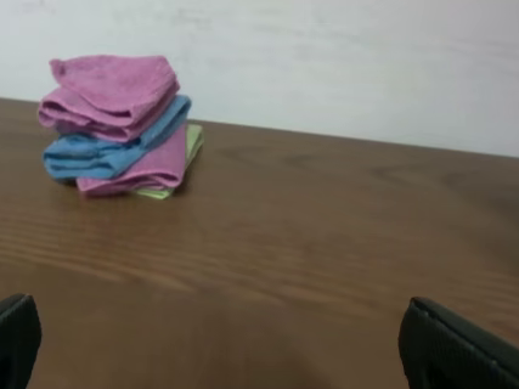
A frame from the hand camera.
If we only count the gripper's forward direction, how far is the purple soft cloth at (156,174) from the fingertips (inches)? 11.9 in
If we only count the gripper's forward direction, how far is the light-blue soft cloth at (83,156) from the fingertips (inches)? 11.9 in
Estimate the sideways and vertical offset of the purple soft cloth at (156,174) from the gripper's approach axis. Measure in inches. left: 2.5 in, down: 4.2 in
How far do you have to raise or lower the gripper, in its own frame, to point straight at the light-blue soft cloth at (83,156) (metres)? down: 0.087 m
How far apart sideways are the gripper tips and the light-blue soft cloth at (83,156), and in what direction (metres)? left: 0.137 m
